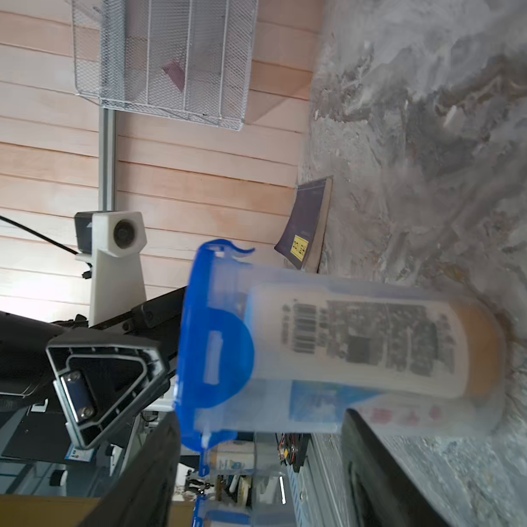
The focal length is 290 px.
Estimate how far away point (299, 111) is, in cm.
65.9
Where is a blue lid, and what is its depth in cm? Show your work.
Location: (205, 321)
Edge pixels: (179, 342), (253, 349)
Apparent span = √((253 − 179)² + (349 − 342)²) = 74 px
True span ≈ 2.8 cm
Depth = focal length × true span / apparent span = 290 × 2.8 / 74 = 11.0 cm
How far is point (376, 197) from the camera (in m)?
0.27
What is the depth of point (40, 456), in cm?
74.5
